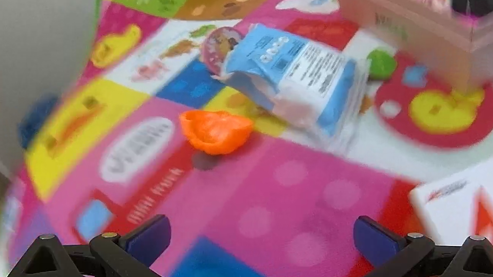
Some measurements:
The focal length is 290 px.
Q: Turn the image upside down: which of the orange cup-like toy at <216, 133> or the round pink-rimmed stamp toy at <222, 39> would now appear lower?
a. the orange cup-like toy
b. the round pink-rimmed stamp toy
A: b.
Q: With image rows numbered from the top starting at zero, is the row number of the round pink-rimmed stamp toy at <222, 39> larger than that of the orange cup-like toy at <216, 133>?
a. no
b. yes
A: a.
